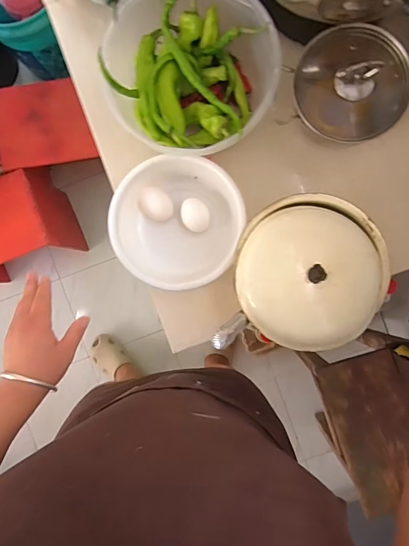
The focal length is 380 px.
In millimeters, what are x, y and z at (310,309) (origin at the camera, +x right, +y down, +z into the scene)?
(134, 46, 475)

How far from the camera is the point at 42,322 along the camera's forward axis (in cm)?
45.2

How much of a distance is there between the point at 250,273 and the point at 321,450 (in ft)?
3.578

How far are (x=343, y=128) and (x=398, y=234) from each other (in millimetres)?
193

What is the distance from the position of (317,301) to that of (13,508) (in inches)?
14.74

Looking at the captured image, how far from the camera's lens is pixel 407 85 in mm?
502

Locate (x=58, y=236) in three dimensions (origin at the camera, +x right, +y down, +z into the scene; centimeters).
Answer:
(-43.9, -10.8, 114.0)

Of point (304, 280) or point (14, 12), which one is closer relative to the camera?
point (304, 280)

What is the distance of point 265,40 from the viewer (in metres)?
0.516

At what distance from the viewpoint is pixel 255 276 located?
488 millimetres

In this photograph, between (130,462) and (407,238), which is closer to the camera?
(130,462)

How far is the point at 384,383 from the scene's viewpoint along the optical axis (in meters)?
0.831

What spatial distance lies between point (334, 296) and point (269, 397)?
97.4 centimetres

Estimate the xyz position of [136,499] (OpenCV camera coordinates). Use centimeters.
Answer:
(-4.4, 14.7, 23.9)

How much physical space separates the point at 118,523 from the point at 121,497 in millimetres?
20

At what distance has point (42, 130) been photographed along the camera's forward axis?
3.546 feet

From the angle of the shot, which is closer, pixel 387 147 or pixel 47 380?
pixel 47 380

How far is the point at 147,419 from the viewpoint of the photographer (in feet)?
1.138

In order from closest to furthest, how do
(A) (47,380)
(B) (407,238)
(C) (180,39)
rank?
(A) (47,380)
(C) (180,39)
(B) (407,238)

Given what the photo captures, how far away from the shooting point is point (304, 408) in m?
1.316

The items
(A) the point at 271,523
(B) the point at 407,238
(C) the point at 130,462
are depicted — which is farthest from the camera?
(B) the point at 407,238

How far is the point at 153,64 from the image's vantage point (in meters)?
0.538

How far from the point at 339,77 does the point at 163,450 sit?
48.3 centimetres
